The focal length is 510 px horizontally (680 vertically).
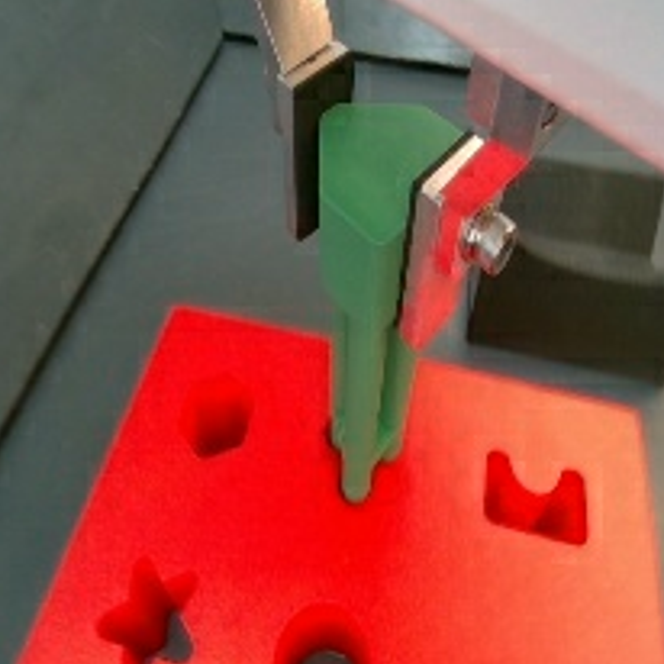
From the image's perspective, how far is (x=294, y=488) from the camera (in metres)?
0.21

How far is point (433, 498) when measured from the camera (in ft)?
0.68

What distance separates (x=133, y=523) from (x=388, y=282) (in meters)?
0.14

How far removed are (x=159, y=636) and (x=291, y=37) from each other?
192 millimetres

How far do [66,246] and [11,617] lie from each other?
17.2 centimetres

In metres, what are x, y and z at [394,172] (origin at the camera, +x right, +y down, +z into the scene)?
(0.014, -0.027, 0.117)

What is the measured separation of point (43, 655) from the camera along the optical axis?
0.584ft

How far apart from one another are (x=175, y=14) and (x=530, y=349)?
350 millimetres

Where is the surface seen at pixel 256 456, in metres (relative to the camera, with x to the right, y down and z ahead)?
(-0.033, 0.041, 0.218)

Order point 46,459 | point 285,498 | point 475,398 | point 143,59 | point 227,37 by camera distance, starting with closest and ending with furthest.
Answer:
point 285,498, point 475,398, point 46,459, point 143,59, point 227,37

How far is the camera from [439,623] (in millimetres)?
182

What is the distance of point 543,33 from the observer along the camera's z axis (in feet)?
0.23

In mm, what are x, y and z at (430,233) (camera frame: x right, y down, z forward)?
(21, -16, 109)

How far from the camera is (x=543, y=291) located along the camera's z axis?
0.877 feet

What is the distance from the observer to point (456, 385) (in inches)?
9.22

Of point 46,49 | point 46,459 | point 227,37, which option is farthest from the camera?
point 227,37

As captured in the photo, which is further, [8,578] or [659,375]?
[659,375]

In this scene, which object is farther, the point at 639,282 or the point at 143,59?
the point at 143,59

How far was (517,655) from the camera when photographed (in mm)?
176

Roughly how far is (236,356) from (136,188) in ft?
0.63

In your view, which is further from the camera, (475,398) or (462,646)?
(475,398)

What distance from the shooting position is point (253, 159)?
40.1 centimetres

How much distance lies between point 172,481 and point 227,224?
18.6 cm
